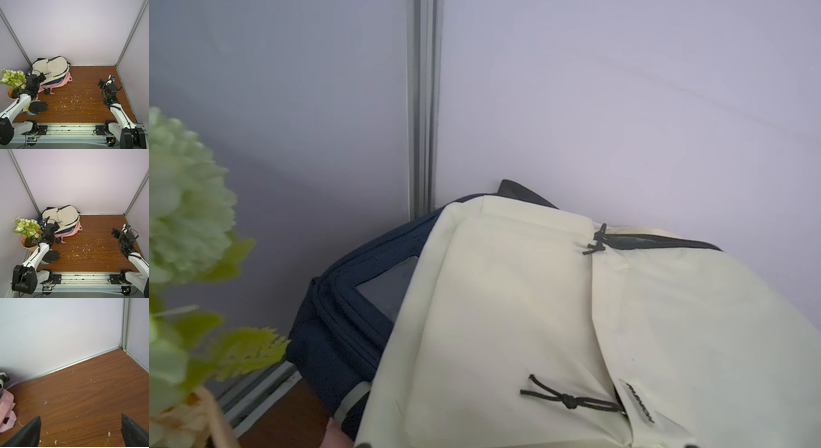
### how far sideways is the navy backpack at <342, 322> from the tool tip
Use millimetres.
Left: 157 millimetres

### How far past the fingertips, in the pointing direction, is the navy backpack at <342, 322>? Use millimetres.
155 millimetres

